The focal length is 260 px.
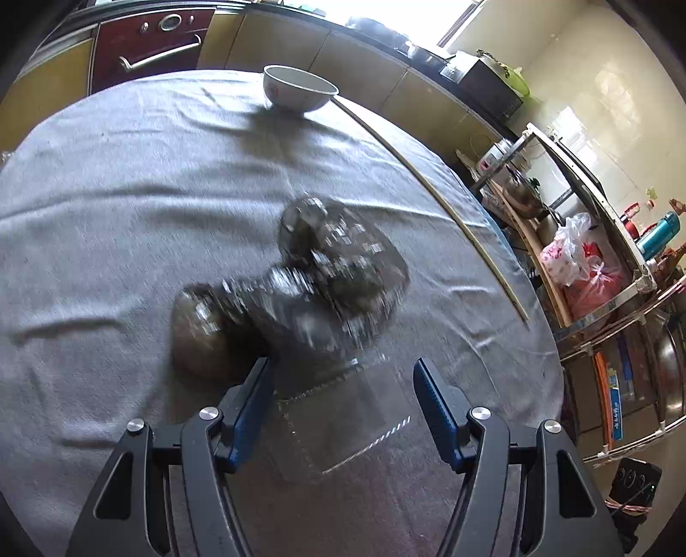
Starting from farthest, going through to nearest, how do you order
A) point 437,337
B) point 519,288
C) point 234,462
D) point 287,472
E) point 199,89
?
point 519,288 > point 199,89 > point 437,337 > point 287,472 > point 234,462

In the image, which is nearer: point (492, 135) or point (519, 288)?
point (519, 288)

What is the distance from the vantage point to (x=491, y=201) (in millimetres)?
1015

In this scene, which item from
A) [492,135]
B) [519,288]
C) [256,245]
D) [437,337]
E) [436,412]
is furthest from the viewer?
[492,135]

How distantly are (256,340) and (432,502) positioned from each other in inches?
6.87

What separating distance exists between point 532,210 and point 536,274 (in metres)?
0.28

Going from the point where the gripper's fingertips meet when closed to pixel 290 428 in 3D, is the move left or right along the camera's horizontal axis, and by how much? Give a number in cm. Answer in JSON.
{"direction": "left", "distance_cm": 3.0}

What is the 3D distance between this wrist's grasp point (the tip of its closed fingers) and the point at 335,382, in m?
0.04

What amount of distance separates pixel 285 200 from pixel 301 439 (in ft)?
0.62

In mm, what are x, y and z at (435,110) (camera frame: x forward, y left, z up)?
(1093, -501, 989)

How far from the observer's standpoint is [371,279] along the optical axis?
0.427ft

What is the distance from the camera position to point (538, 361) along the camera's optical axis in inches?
12.00

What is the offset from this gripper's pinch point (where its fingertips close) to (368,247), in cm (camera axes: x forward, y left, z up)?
(1.3, -1.4, 6.1)

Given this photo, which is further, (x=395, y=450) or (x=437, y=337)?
(x=437, y=337)

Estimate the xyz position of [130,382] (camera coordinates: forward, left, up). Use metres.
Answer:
(0.103, 0.116, -0.048)

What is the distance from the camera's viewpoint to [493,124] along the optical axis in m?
1.14

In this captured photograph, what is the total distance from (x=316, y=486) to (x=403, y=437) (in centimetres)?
7.2

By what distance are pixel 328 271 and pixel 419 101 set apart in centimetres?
142.9

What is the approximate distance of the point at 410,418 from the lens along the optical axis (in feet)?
0.57

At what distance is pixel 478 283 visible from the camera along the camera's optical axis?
309mm

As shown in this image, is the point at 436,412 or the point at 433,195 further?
the point at 433,195

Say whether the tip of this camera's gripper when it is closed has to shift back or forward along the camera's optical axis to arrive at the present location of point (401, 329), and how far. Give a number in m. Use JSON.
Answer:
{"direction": "forward", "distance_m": 0.079}

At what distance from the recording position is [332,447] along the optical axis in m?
0.14

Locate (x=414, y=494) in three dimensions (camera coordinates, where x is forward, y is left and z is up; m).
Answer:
(0.143, -0.051, -0.142)

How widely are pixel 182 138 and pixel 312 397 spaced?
27.5 centimetres

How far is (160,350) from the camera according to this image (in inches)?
4.76

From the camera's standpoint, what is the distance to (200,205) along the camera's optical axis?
177 millimetres
